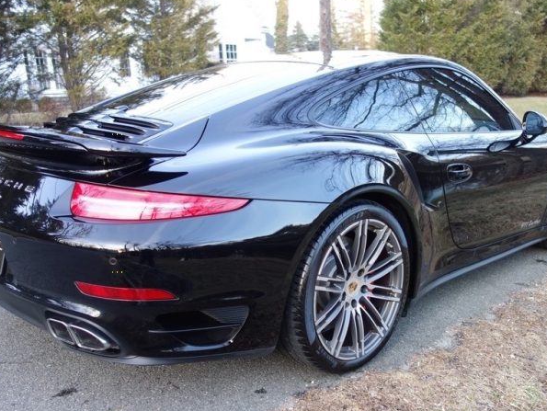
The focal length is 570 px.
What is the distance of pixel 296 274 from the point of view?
2.39 meters

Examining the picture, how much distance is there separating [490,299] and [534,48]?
79.5 ft

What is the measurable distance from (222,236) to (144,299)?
1.18 feet

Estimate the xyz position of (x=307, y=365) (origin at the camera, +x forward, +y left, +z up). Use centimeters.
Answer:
(262, -16, -74)

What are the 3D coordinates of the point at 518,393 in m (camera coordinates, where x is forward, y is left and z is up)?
(2.46, -1.07, -0.82)

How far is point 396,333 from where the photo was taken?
3.09 m

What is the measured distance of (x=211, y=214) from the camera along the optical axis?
2.14m

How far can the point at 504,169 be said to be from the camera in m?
3.45

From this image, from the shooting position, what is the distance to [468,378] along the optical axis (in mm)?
2572

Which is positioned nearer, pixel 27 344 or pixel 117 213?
pixel 117 213

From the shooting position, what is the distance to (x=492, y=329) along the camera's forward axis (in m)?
3.06

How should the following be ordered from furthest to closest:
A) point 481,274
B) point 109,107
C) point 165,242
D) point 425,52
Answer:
point 425,52, point 481,274, point 109,107, point 165,242

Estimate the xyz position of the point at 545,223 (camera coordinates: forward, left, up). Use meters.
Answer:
(4.00, -1.93, -0.13)

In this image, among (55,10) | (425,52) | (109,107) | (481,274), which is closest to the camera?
(109,107)

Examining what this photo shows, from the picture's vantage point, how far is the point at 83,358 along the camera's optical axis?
9.18 ft

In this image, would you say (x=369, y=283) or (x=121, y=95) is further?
(x=121, y=95)

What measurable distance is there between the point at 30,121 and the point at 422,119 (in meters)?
10.2

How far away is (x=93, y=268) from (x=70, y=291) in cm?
18

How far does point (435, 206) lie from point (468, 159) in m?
0.41

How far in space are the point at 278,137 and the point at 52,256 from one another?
1.03 m

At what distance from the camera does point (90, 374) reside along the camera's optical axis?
266 centimetres

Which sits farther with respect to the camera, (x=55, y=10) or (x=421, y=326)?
(x=55, y=10)

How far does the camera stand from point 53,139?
2.27 m
